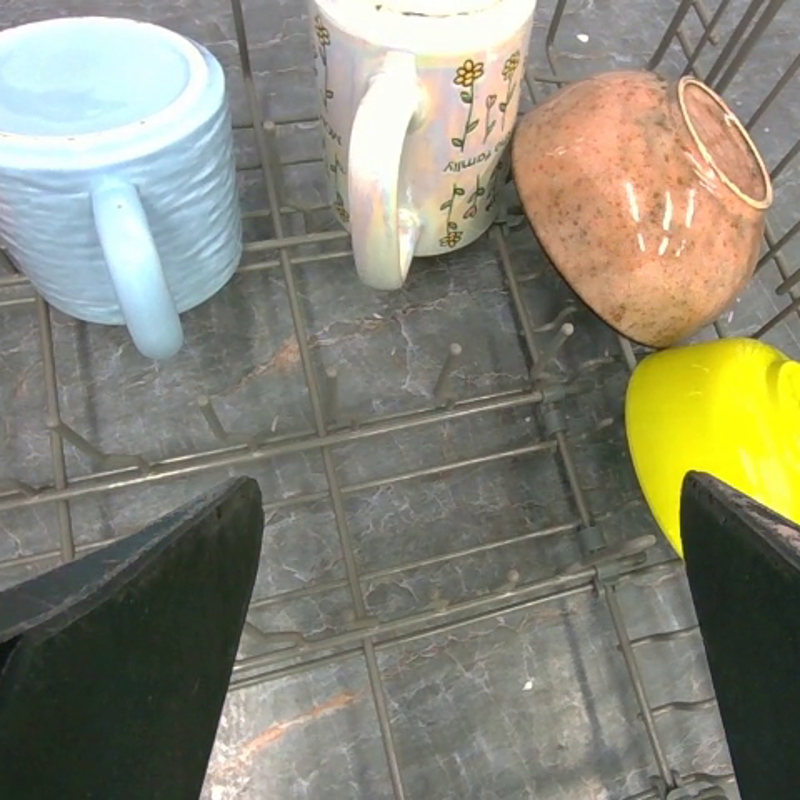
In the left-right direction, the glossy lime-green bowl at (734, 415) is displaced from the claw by 98 millimetres to the right.
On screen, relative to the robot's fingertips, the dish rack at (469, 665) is lower.
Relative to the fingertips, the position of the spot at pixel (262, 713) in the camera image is lower.
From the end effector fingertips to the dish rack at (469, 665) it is 214 millimetres.
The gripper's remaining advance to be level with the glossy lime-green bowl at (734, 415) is 85 millimetres.
